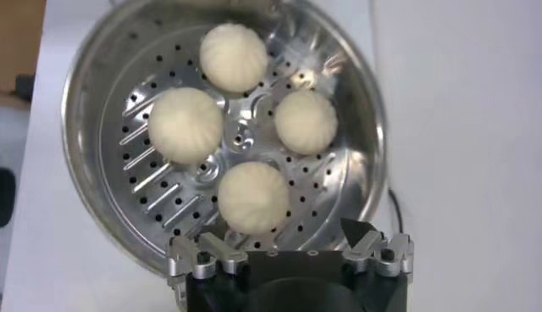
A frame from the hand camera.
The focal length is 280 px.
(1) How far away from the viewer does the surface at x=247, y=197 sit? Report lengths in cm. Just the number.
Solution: 26.3
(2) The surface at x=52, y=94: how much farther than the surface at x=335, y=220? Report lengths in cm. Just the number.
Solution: 8.4
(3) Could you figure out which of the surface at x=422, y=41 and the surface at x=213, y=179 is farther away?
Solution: surface at x=422, y=41
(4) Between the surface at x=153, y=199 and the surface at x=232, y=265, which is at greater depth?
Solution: surface at x=153, y=199
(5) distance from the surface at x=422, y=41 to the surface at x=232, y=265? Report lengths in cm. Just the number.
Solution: 68.0
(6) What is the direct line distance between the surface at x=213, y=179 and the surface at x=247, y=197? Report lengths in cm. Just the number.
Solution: 5.9
